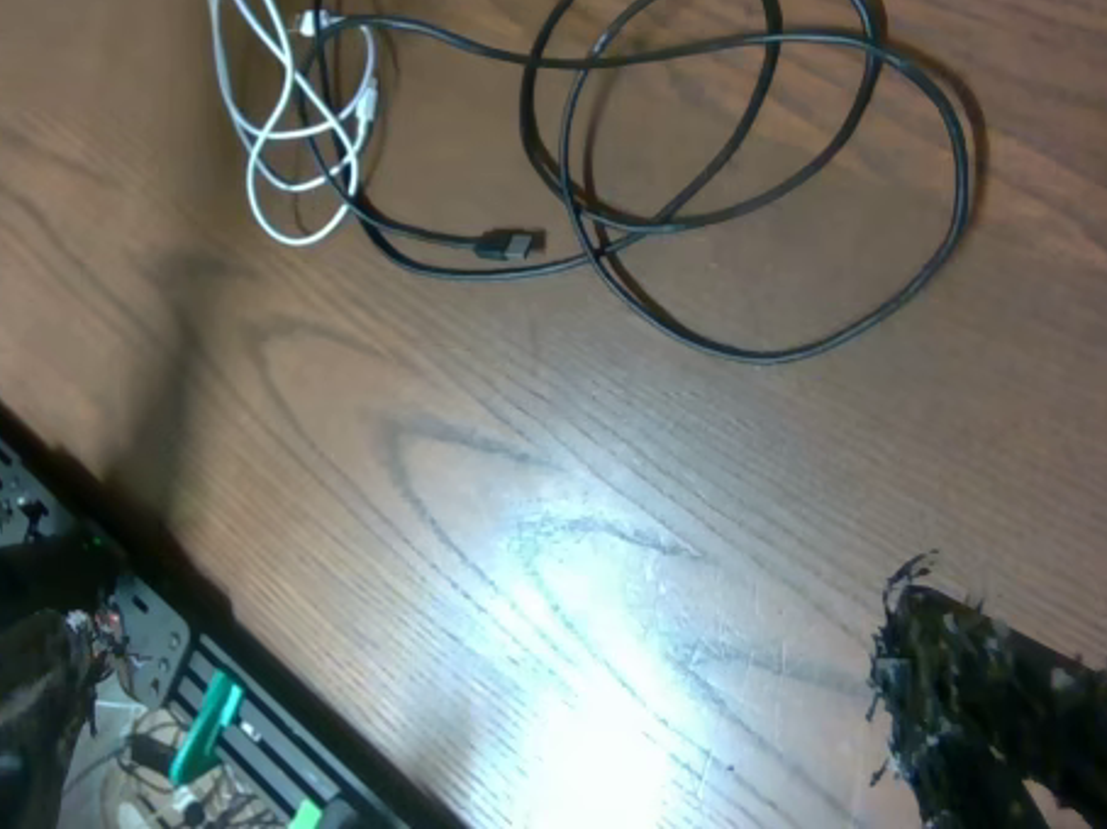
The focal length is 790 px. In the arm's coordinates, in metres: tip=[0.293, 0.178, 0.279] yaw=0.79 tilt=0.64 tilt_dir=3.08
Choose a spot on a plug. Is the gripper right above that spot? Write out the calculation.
Plug: pixel (505, 245)
Going straight down, the gripper lands at: (752, 489)
Offset right in the picture ≈ -0.118 m
Offset up in the picture ≈ 0.119 m
Picture right, in the arm's axes = (cos(yaw), sin(yaw)) = (cos(0.79), sin(0.79)) = (0.704, 0.710)
Picture up, in the arm's axes = (-sin(yaw), cos(yaw)) = (-0.710, 0.704)
Move = offset right × picture right + offset up × picture up = -0.118 × (0.704, 0.710) + 0.119 × (-0.710, 0.704) = (-0.168, 0.000) m
Goal = tip + move = (0.293, 0.178) + (-0.168, 0.000) = (0.125, 0.178) m
Distance to move = √((-0.168)² + 0.000²) = 0.168 m
Lined up (within 0.02 m)? 0.168 ≥ 0.02, so no
